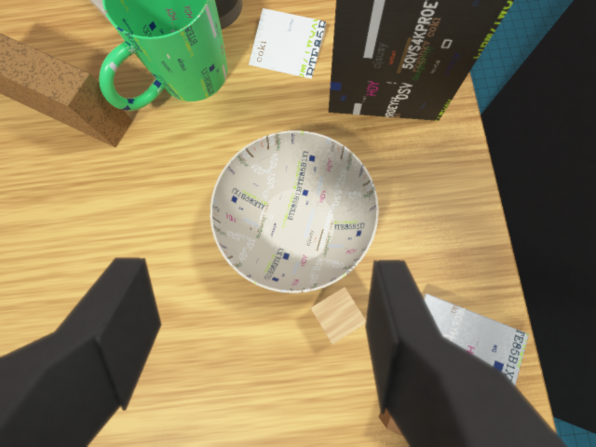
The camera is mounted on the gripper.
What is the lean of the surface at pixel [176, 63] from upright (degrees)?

4

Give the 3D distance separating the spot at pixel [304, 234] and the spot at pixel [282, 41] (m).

0.186

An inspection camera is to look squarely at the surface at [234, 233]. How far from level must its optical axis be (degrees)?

31

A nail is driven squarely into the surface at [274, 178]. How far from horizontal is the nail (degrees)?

38

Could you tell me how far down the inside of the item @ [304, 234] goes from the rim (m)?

0.051

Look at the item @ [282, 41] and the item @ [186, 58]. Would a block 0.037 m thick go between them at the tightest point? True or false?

False

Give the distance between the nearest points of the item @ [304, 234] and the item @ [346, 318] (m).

0.011

